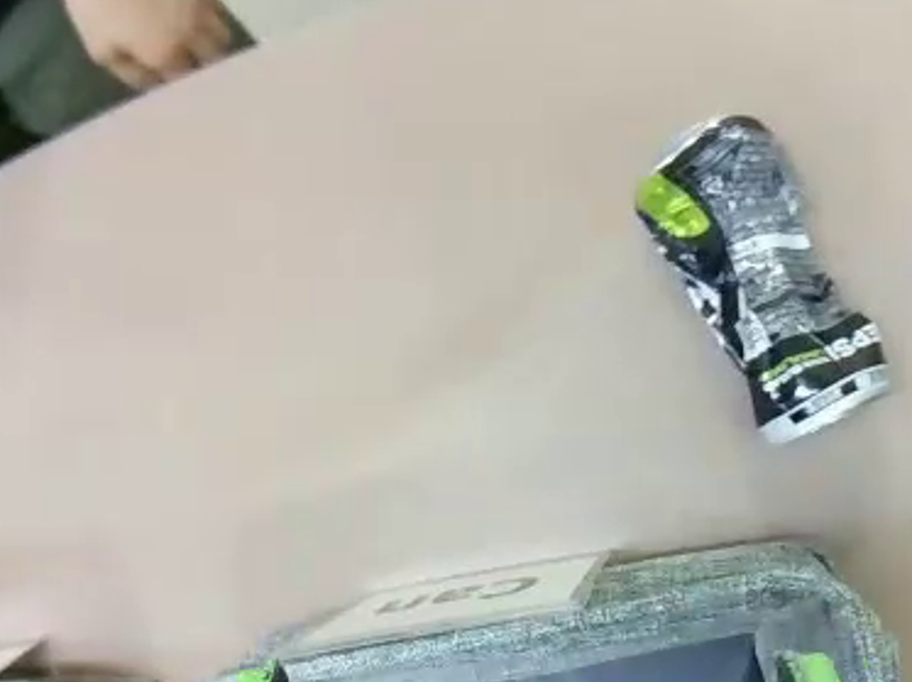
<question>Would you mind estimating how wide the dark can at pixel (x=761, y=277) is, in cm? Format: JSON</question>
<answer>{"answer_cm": 5.5}</answer>
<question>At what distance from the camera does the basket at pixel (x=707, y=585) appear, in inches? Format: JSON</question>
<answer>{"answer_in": 11.5}</answer>
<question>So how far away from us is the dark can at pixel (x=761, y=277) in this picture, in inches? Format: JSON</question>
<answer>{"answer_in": 12.6}</answer>
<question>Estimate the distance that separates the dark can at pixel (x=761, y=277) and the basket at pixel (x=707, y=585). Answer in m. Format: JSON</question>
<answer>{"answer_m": 0.118}</answer>
